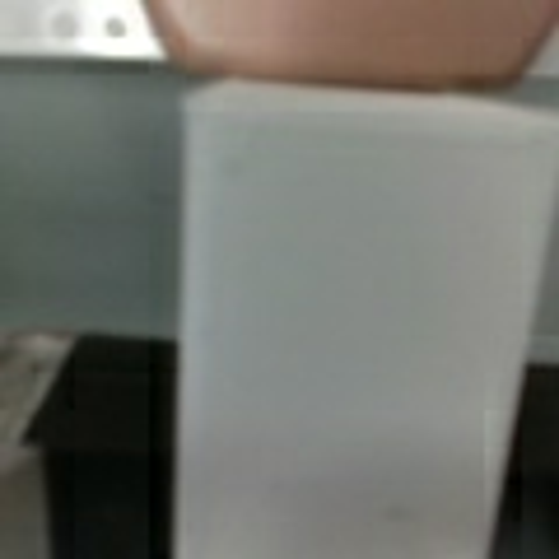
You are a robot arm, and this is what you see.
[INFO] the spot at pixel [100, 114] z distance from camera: 0.13m
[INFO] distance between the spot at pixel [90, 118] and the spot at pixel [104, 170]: 0.01m
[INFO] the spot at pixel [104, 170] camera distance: 0.13m
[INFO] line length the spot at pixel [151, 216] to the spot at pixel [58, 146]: 0.02m
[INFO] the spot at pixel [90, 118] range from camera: 0.13m
